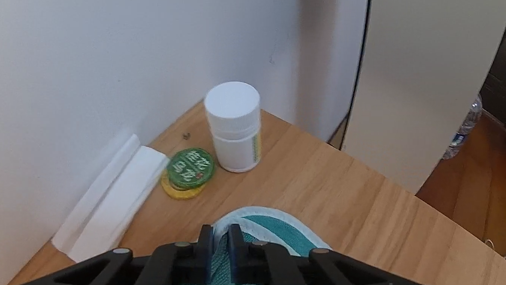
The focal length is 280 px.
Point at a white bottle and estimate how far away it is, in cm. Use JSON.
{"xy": [235, 131], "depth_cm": 20.7}
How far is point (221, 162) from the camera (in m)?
0.243
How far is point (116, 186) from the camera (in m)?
0.238
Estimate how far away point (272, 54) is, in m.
0.386
